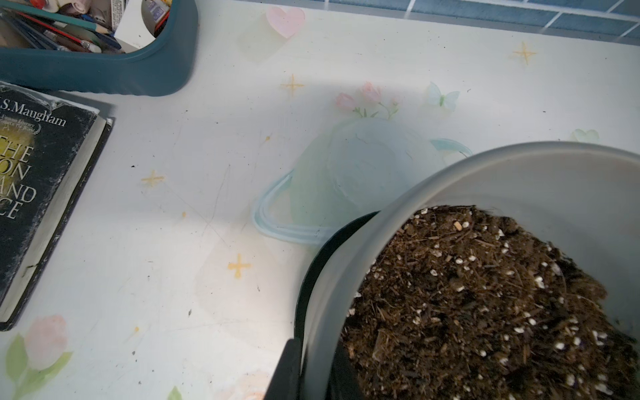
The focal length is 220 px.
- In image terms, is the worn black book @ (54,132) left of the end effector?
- yes
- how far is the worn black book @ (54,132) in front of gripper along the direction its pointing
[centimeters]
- 18.2 cm
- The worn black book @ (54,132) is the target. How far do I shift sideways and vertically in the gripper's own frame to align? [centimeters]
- left: 26.8 cm, then up: 5.5 cm
